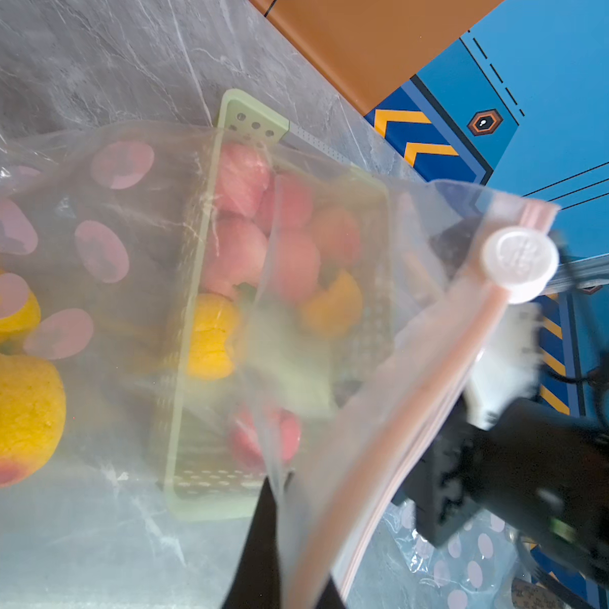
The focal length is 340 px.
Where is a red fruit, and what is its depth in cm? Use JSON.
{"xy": [242, 166], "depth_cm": 29.9}
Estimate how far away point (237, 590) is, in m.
0.060
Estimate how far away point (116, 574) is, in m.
0.243
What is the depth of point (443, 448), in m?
0.160
